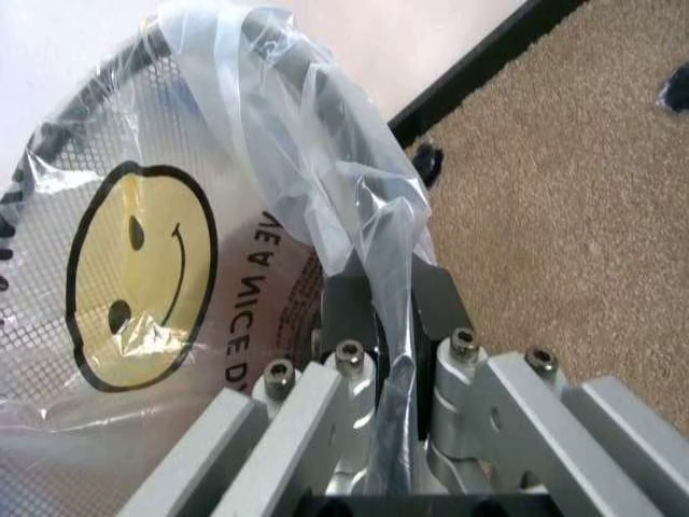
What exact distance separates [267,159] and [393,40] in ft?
1.020

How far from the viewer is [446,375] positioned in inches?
3.46

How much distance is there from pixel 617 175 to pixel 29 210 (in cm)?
47.5

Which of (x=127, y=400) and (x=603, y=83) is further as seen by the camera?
(x=603, y=83)

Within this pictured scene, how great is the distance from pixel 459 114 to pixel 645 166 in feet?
0.676

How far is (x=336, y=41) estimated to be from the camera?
374 millimetres

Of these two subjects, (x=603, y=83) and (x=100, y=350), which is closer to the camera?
(x=100, y=350)

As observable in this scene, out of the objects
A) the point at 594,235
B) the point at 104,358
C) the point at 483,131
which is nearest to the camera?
the point at 104,358

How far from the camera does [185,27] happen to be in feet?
0.432

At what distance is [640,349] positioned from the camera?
0.316m

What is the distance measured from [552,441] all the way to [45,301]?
218mm

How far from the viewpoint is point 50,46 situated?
31.2 centimetres

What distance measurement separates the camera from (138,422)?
198mm

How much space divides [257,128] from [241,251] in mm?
82

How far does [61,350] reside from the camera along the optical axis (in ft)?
0.598

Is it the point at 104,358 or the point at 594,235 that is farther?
the point at 594,235

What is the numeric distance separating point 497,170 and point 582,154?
0.087m

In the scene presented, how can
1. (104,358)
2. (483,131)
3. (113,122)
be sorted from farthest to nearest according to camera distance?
(483,131) → (104,358) → (113,122)

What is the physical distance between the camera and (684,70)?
0.344 m

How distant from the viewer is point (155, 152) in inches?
6.63

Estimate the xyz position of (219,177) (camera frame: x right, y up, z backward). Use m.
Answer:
(-0.063, 0.033, -0.180)

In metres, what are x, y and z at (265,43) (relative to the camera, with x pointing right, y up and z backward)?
(-0.026, 0.057, -0.121)

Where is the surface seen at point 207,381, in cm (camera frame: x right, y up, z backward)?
(-8.5, -5.7, -22.1)
